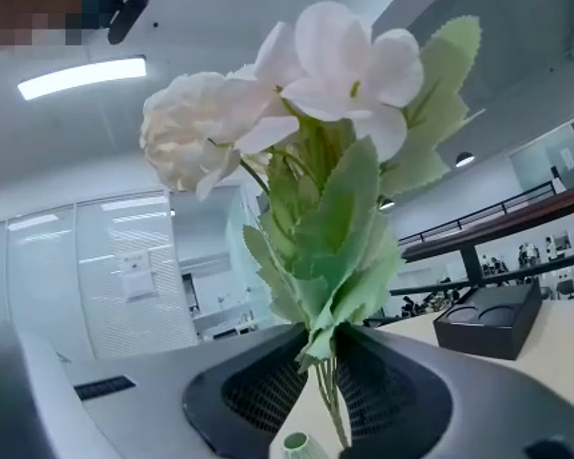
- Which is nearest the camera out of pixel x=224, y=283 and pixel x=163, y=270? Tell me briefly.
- Pixel x=163, y=270.
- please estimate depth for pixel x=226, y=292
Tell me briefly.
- Roughly 3.78 m.
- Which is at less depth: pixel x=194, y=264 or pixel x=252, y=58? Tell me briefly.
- Should be pixel x=252, y=58.
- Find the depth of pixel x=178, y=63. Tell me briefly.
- It's about 1.90 m away.
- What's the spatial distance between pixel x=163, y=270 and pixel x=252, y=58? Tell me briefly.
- They're about 2.67 m apart.
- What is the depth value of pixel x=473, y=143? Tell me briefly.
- Estimated at 3.34 m.
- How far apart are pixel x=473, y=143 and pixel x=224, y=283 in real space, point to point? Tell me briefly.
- 6.43 m or so.
